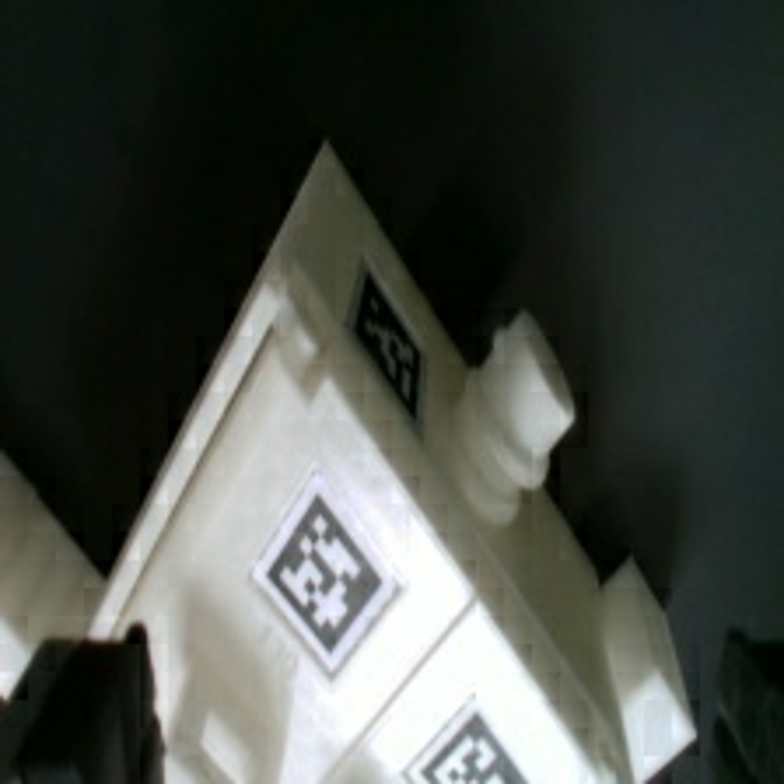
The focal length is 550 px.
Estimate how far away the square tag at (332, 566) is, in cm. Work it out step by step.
Physical size ≈ 2.5 cm
Edges: (281, 608), (366, 540)
Size in the image = √((366 − 281)² + (608 − 540)²) = 109 px
Distance = focal length × physical size ÷ size in the image = 550 × 2.5 ÷ 109 = 12.6 cm
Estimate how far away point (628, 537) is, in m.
0.188
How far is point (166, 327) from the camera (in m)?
0.182
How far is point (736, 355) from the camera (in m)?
0.165
